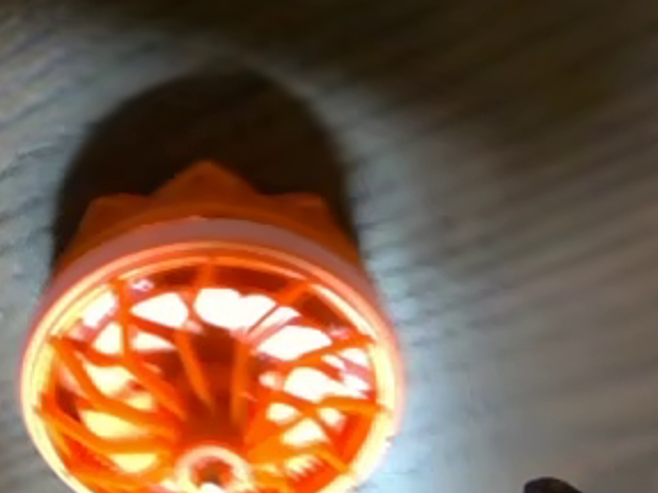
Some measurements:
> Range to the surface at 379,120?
0.107 meters
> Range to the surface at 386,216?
0.115 meters
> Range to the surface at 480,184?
0.114 meters
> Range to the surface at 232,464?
0.090 meters
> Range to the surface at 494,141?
0.111 meters
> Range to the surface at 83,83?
0.097 meters
